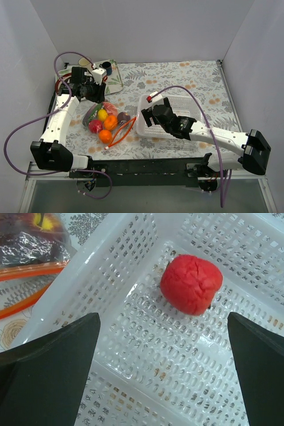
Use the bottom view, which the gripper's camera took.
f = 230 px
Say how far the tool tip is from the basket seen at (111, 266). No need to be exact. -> Something like 11cm.
